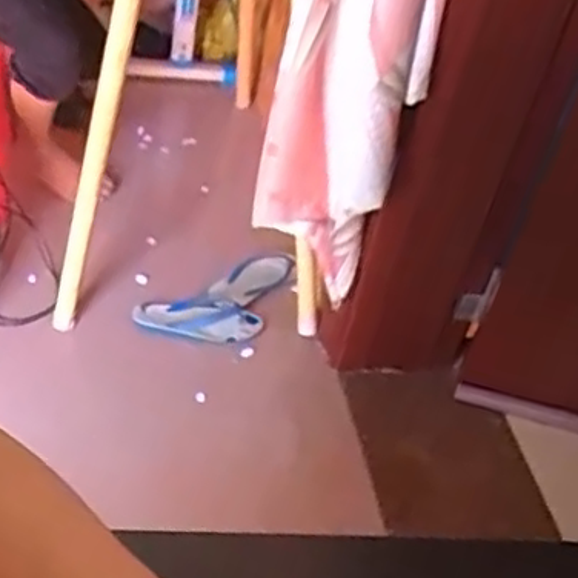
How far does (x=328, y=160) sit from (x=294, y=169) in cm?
7.3

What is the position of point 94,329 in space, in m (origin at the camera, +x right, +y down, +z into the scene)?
(-0.363, 0.075, 1.613)

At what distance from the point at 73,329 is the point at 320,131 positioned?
1.975ft

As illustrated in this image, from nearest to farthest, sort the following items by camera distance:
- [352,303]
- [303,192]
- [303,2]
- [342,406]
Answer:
[303,2] → [303,192] → [342,406] → [352,303]

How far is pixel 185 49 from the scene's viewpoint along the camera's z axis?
2472mm

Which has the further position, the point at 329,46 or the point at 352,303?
the point at 352,303

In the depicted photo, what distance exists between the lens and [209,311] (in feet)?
5.57

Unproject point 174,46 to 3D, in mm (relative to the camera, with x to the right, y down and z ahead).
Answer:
(-320, -657, 2490)

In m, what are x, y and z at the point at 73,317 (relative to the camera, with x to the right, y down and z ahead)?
(-0.394, 0.051, 1.571)

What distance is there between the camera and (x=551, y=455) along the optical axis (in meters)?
1.67

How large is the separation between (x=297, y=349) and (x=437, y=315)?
366 millimetres

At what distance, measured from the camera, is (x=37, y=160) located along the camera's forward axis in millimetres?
1815

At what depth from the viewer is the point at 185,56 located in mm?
2456

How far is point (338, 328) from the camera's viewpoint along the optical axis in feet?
6.40

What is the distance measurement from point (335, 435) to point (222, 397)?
0.21 metres

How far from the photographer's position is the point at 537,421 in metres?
1.66

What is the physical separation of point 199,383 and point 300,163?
436 millimetres

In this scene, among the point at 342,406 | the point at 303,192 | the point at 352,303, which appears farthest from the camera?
the point at 352,303

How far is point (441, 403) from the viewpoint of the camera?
5.363 feet

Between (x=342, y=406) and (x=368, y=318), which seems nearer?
(x=342, y=406)

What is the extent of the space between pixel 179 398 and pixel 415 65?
0.67 metres

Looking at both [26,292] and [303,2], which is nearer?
[303,2]

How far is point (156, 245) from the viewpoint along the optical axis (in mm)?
1842
